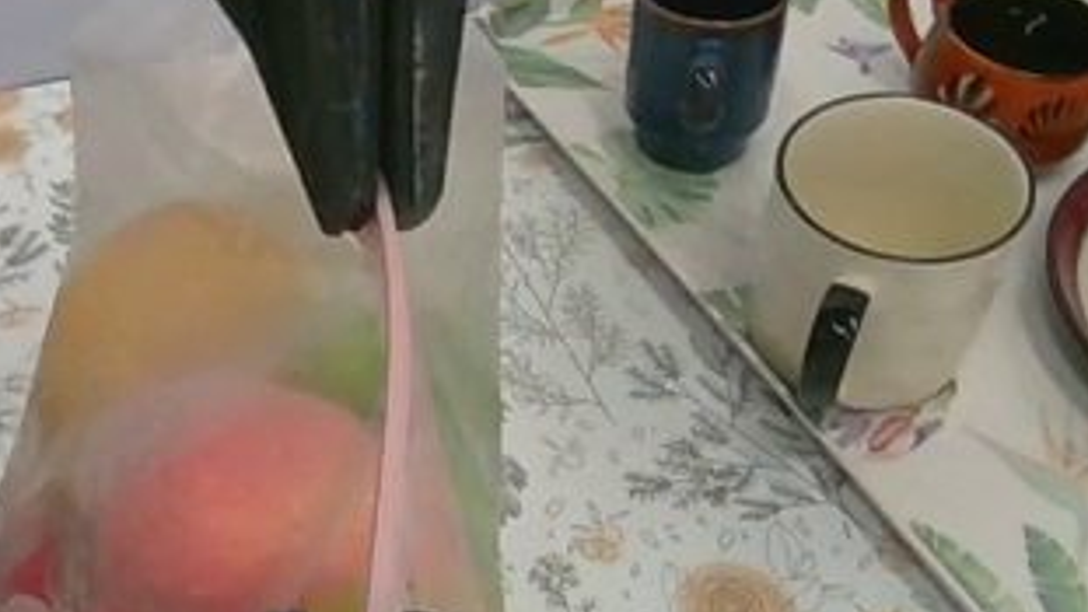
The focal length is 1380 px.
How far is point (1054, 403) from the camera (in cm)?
52.8
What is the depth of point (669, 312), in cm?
57.1
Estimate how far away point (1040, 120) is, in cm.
56.8
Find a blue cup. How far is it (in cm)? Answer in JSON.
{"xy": [708, 1], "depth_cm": 59.1}
